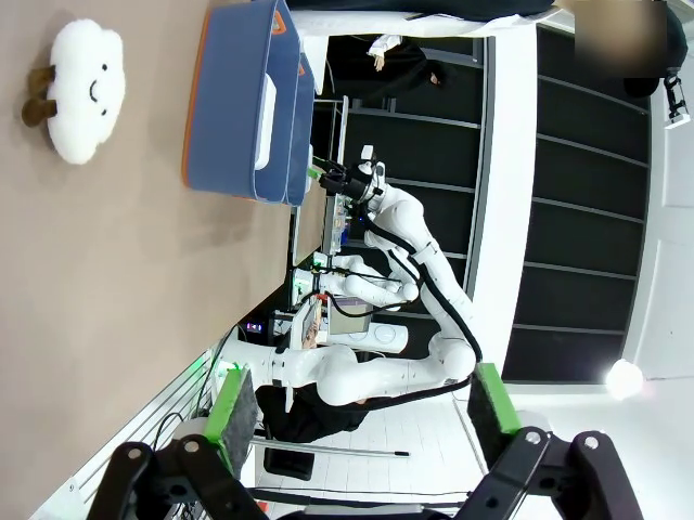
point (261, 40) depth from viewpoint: 40.9cm
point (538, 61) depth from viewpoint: 373.8cm
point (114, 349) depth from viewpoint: 32.1cm
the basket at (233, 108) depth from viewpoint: 42.4cm
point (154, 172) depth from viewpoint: 37.6cm
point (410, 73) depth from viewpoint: 253.2cm
